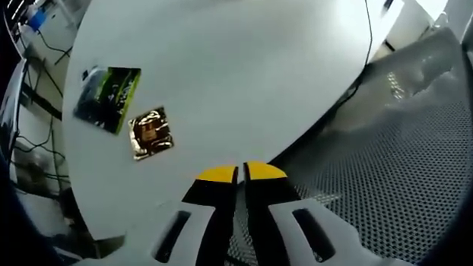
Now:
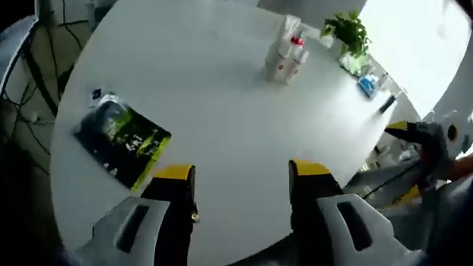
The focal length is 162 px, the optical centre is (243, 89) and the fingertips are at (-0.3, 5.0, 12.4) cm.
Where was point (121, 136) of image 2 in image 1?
[104, 92]
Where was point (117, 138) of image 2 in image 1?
[101, 96]
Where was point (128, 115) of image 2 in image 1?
[108, 73]
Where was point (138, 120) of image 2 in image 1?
[116, 72]
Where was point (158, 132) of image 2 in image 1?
[131, 73]
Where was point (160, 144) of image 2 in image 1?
[134, 80]
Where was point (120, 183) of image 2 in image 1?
[108, 132]
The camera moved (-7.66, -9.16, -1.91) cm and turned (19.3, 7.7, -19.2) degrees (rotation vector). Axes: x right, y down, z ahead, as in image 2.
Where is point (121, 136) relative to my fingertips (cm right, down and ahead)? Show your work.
Same point in image 1: (104, 92)
Lens distortion: too large to triangulate
Estimated depth ≈ 19.3 cm
Right of the camera ≈ -19.2 cm
Down from the camera ≈ 7.4 cm
Offset = (right, down, depth) - fingertips = (-19.2, 7.4, 19.3) - (-0.3, 5.0, 12.4) = (-18.9, 2.4, 6.9) cm
Between the fingers? no
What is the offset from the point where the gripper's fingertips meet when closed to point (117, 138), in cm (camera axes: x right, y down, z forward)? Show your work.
Same point in image 1: (101, 96)
Lens distortion: too large to triangulate
Estimated depth ≈ 18.7 cm
Right of the camera ≈ -19.7 cm
Down from the camera ≈ 7.7 cm
Offset = (right, down, depth) - fingertips = (-19.7, 7.7, 18.7) - (-0.3, 5.0, 12.4) = (-19.4, 2.7, 6.3) cm
Between the fingers? no
